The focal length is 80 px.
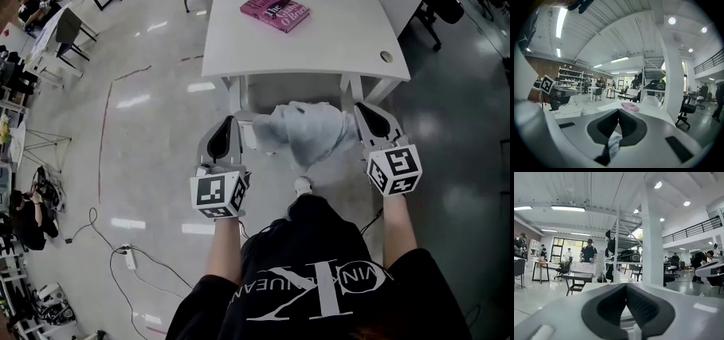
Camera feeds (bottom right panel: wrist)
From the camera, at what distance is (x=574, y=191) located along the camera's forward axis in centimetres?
170.5

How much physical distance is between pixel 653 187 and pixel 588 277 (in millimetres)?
2540

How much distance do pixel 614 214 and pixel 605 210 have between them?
1.191 feet

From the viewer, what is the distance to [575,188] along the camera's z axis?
1.594 meters

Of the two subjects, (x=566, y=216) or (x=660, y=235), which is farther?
(x=566, y=216)

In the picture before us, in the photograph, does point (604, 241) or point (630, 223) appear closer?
point (630, 223)

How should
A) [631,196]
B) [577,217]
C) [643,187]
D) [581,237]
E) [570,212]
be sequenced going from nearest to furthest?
[643,187]
[631,196]
[570,212]
[577,217]
[581,237]

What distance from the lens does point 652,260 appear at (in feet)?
3.328

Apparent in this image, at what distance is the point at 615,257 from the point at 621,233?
135.9 centimetres

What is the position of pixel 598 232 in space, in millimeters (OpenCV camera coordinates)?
(-1305, -1459, 4666)

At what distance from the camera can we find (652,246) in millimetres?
1032

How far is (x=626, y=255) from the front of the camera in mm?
1309

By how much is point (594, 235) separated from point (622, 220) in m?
3.685

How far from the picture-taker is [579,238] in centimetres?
475.6

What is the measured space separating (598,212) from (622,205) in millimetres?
927

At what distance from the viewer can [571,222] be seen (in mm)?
3699

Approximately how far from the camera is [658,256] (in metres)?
1.051

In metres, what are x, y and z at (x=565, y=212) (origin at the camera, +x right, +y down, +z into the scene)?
(-2.463, -1.867, 2.764)

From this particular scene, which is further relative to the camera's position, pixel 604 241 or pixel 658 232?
pixel 604 241

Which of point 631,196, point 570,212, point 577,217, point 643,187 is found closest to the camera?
point 643,187

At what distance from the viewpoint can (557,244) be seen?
183.21 inches

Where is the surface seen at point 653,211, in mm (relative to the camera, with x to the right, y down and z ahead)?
(593, -763, 1113)

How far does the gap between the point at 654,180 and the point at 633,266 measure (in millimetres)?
2246
